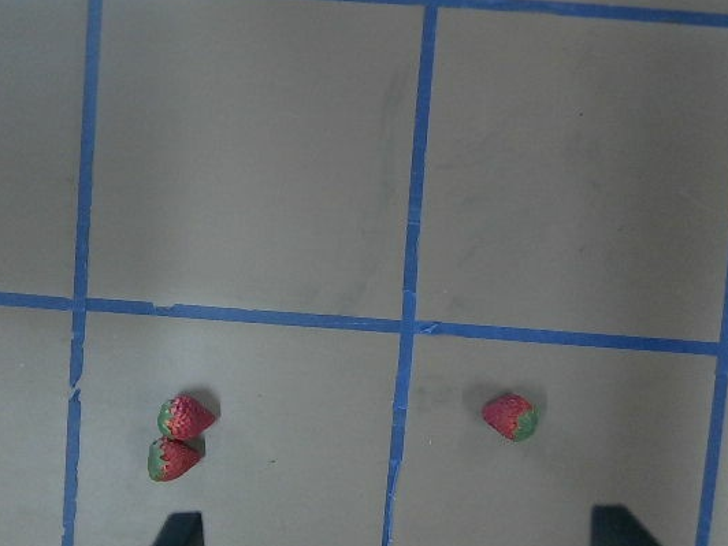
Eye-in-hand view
* **real distance the spot at pixel x=117, y=186 to the spot at pixel x=175, y=485 (cm):** 22.6
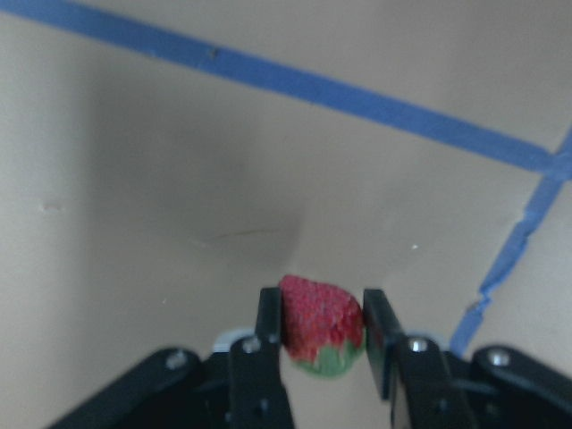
* **real distance the spot at pixel x=559, y=255 to the spot at pixel x=314, y=247 (cm):** 10.6
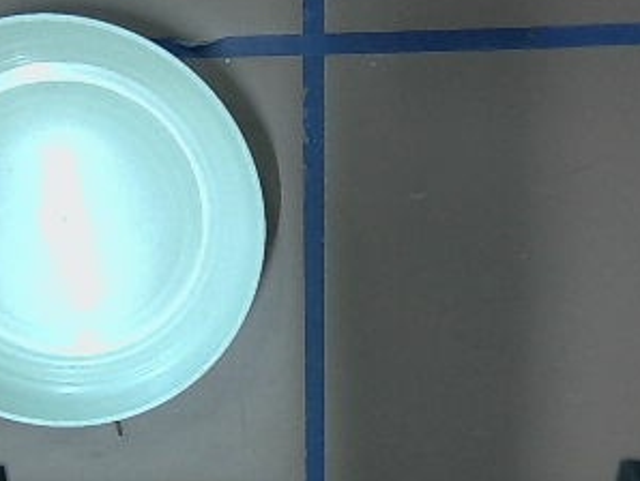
* **real distance the spot at pixel x=411, y=230 to the spot at pixel x=447, y=209 (cm):** 2.0
